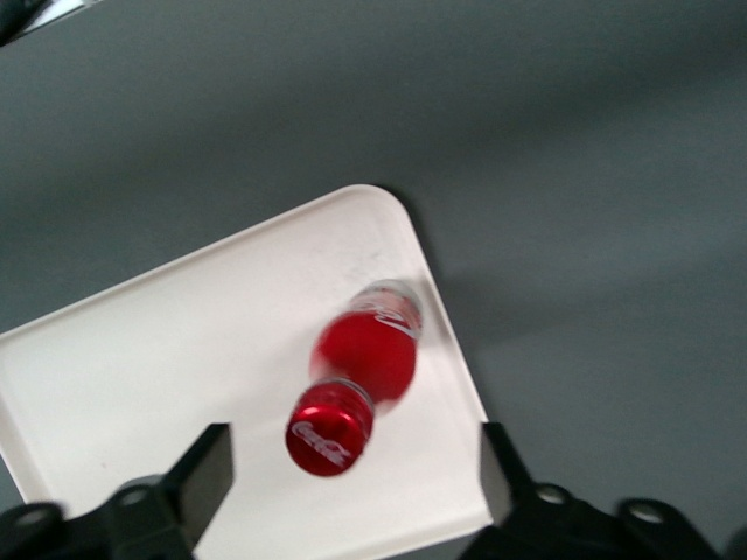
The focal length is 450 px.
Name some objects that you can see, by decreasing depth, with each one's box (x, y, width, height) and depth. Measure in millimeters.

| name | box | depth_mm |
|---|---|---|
| white plastic tray | [0, 186, 490, 374] | 353 |
| red Coca-Cola bottle | [286, 280, 135, 196] | 195 |

